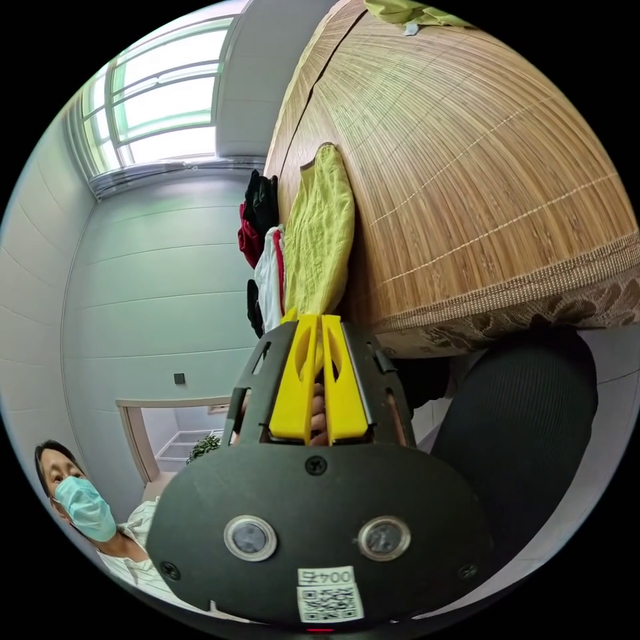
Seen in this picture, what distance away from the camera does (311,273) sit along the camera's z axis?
436 mm

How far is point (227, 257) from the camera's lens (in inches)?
80.21

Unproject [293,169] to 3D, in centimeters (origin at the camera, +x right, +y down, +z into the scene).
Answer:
(-12.4, -67.6, 63.0)

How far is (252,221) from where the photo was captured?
94.7 cm

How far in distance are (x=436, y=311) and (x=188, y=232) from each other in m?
2.79

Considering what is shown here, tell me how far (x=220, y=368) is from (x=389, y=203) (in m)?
2.15

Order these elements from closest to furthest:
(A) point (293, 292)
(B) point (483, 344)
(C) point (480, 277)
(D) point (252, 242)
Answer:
(C) point (480, 277), (B) point (483, 344), (A) point (293, 292), (D) point (252, 242)

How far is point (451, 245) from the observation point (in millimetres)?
148

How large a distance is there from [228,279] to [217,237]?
2.079 ft

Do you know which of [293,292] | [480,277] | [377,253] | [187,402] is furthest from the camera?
[187,402]

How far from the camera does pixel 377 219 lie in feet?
0.78

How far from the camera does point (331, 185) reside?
308 millimetres

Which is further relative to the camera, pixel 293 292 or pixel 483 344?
pixel 293 292

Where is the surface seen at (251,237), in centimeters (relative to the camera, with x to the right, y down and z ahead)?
(-42.1, -53.7, 100.2)

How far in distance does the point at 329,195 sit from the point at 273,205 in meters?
0.73

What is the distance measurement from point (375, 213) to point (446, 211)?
0.386ft

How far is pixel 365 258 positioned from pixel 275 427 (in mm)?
265

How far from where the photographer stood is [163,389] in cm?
156.9

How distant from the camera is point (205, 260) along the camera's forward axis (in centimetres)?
193.5

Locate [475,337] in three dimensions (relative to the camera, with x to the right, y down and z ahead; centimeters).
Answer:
(17.7, 1.3, 17.2)

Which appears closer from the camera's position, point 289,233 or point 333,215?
point 333,215

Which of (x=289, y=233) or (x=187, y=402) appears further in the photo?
(x=187, y=402)

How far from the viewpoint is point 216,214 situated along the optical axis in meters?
2.05
